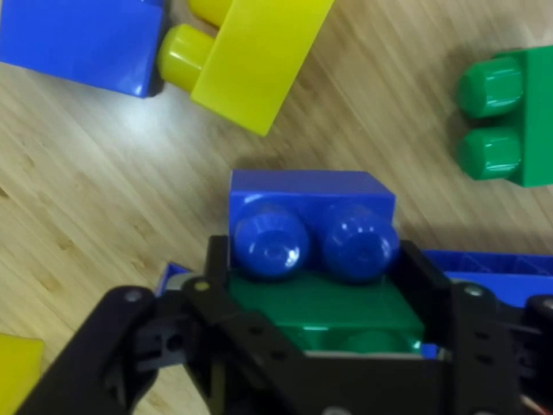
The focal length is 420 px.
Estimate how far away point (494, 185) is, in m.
0.232
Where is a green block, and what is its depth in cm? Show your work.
Pixel: (515, 85)
Endpoints: (509, 180), (517, 50)
Span in pixels = sqrt((517 - 509)^2 + (180 - 50)^2) = 130 px
True span: about 6.0 cm
Distance from the camera = focal length * true span / span in pixels = 420 * 6.0 / 130 = 19.4 cm
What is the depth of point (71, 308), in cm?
24.5
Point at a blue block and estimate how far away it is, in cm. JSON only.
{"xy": [85, 41], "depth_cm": 17.3}
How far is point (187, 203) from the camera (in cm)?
22.8
